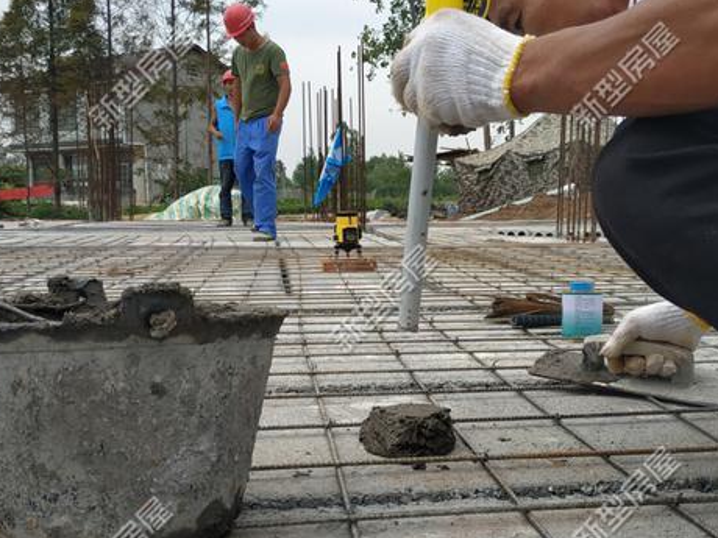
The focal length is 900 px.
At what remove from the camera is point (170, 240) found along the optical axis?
7.37 metres

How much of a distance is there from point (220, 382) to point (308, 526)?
284 mm

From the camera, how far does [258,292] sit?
385 cm

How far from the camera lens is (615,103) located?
3.70 feet

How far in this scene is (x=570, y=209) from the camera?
27.9 feet

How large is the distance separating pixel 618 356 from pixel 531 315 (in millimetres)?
1011

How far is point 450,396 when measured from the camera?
2.08 meters

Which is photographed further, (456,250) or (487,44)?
(456,250)

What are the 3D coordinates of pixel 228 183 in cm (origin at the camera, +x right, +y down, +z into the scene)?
(-133, -87, 937)

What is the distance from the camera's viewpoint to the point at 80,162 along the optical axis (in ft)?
97.7

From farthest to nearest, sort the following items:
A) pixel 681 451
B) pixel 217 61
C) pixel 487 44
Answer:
pixel 217 61
pixel 681 451
pixel 487 44

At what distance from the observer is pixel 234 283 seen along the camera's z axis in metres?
4.17

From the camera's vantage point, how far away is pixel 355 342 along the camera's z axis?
2.75m

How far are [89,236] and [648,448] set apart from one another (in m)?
7.38

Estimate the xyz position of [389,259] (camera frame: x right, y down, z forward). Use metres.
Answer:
(0.19, -0.05, 5.44)

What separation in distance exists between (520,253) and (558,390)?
4194 millimetres

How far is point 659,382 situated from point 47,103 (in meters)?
21.3

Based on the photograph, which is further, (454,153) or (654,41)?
(454,153)

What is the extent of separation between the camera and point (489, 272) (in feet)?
15.9

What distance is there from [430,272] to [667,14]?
3856mm

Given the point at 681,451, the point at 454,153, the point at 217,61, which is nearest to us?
the point at 681,451

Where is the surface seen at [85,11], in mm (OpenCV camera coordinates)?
(-5997, -5638, 20441)

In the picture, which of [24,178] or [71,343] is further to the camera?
[24,178]
